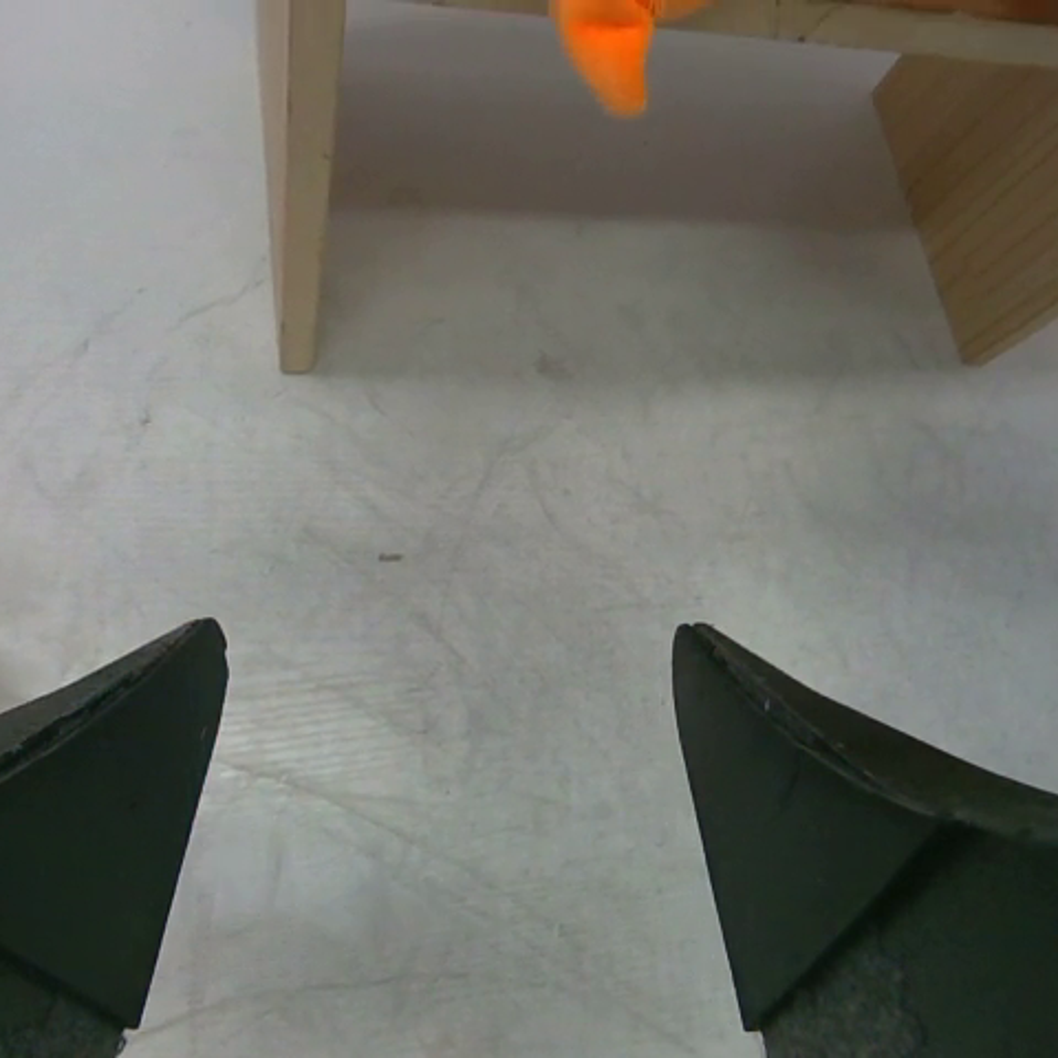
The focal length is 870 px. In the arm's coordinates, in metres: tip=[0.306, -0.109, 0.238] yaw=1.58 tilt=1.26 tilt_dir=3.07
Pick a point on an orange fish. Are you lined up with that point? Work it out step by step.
Orange fish: pixel (605, 34)
Spot straight below the gripper: (349, 770)
Gap right in the image ≈ 0.031 m
Gap up in the image ≈ 0.145 m
Image right, in the arm's axes = (cos(yaw), sin(yaw)) = (cos(1.58), sin(1.58)) = (-0.009, 1.000)
Image up, in the arm's axes = (-sin(yaw), cos(yaw)) = (-1.000, -0.009)
Move = gap right · image right + gap up · image up = 0.031 · (-0.009, 1.000) + 0.145 · (-1.000, -0.009) = (-0.145, 0.030) m
New position = tip + move = (0.306, -0.109) + (-0.145, 0.030) = (0.161, -0.079) m
Length of the move = √((-0.145)² + 0.030²) = 0.148 m
Lined up (within 0.02 m)? 0.148 ≥ 0.02, so no
